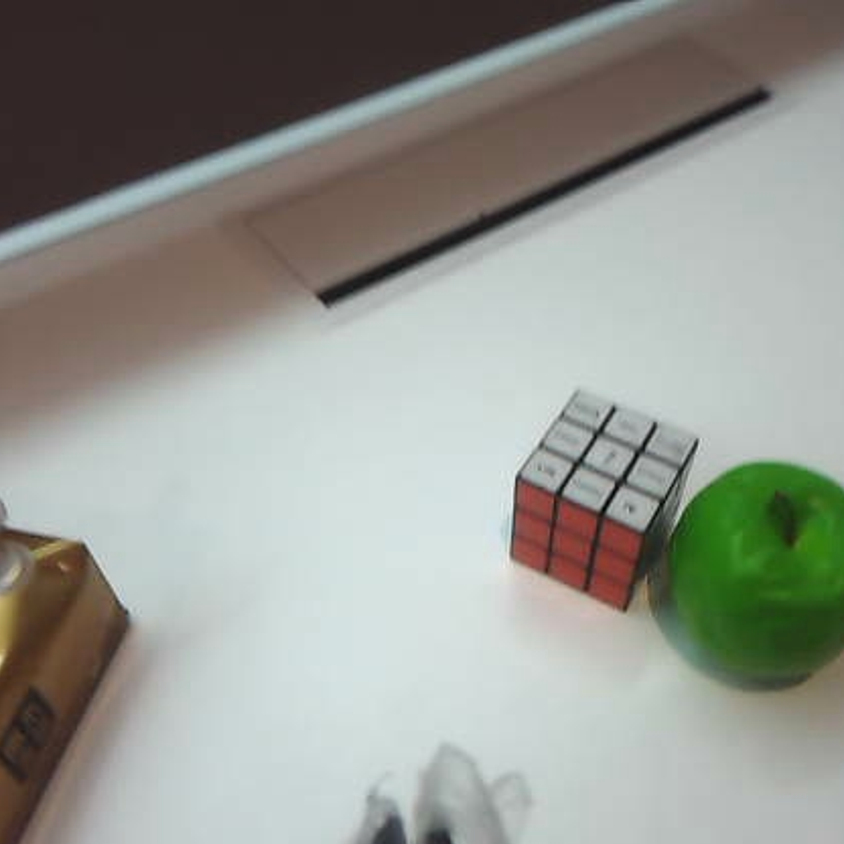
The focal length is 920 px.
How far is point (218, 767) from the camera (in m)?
0.349
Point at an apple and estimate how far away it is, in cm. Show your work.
Position in the image: (778, 563)
Endpoints: (707, 485), (840, 651)
Size in the image = sqrt((840 - 707)^2 + (651 - 485)^2) = 213 px
Actual size: about 7.7 cm
Depth = focal length * actual size / size in the image = 920 * 7.7 / 213 = 33.3 cm
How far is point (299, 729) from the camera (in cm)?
35.9
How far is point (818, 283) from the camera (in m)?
0.532
